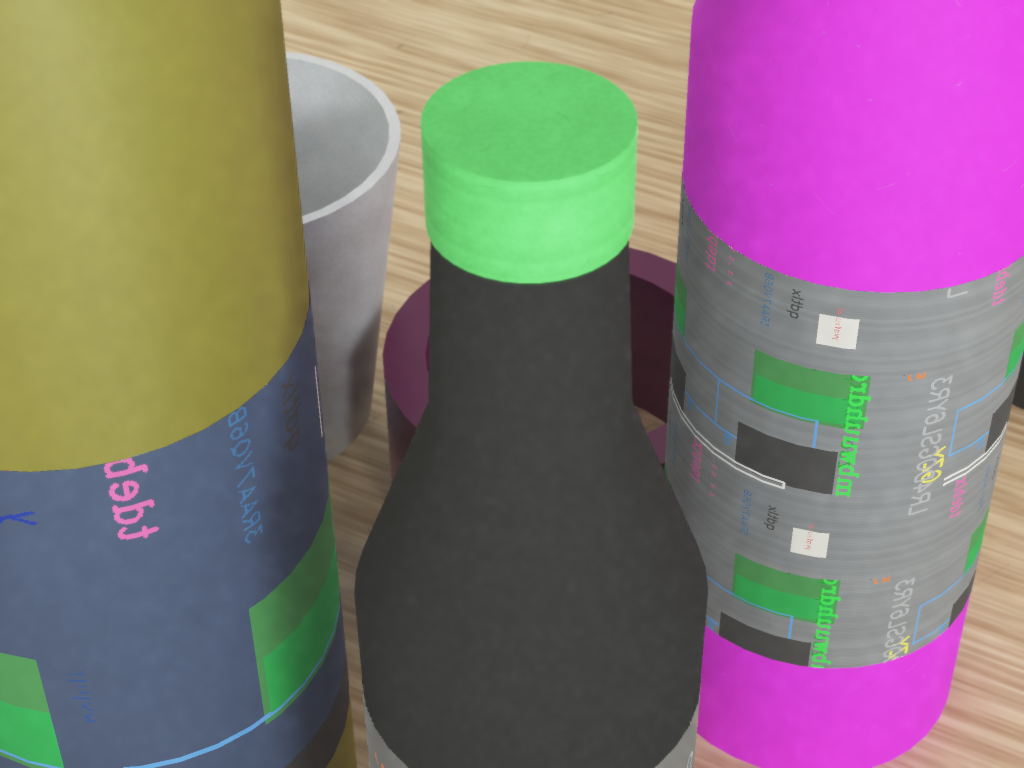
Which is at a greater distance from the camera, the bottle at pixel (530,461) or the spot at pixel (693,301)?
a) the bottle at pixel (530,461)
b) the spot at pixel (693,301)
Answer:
b
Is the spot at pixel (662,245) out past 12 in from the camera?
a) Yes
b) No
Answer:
a
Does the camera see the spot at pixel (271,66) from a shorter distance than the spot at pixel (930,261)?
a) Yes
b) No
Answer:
a
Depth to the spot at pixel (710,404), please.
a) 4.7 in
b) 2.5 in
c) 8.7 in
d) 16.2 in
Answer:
d
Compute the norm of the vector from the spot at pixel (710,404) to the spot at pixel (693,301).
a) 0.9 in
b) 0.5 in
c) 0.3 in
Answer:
a
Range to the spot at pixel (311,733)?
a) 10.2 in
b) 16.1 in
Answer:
b
